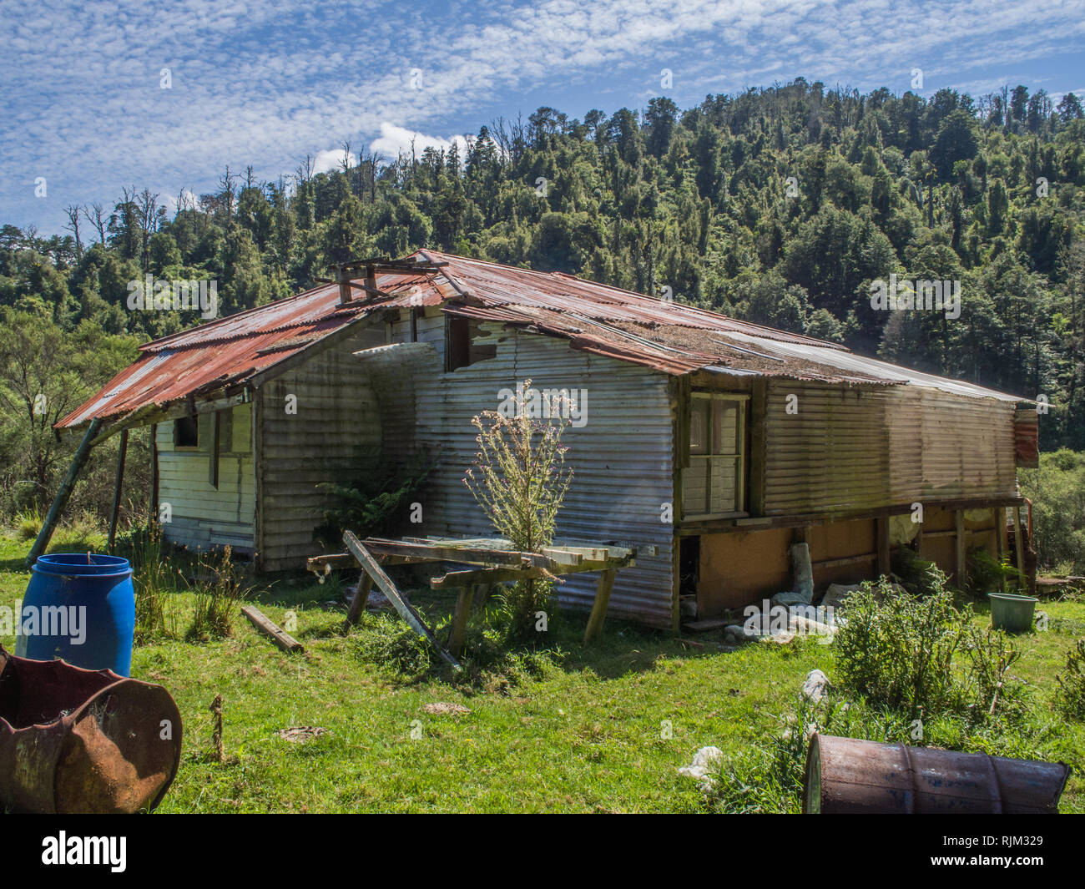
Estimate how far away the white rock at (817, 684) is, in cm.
689.8
